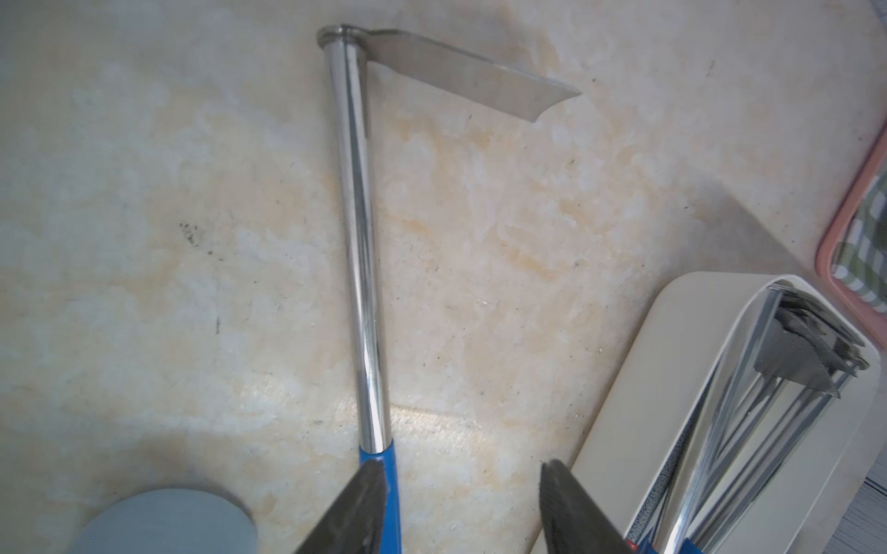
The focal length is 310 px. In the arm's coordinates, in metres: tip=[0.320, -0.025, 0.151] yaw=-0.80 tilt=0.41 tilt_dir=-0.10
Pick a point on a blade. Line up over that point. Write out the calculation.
Blade: at (460, 72)
Going straight down, the gripper lands at: (388, 321)
Gap right in the picture ≈ 0.045 m
Gap up in the picture ≈ 0.148 m
Picture right, in the arm's axes = (cos(yaw), sin(yaw)) = (cos(-0.80), sin(-0.80)) = (0.697, -0.717)
Picture up, in the arm's axes = (-sin(yaw), cos(yaw)) = (0.717, 0.697)
Move = gap right × picture right + gap up × picture up = 0.045 × (0.697, -0.717) + 0.148 × (0.717, 0.697) = (0.137, 0.071) m
Goal = tip + move = (0.320, -0.025) + (0.137, 0.071) = (0.457, 0.046) m
Length of the move = √(0.137² + 0.071²) = 0.154 m
Lined up before the move (within 0.02 m)? 0.154 ≥ 0.02, so no
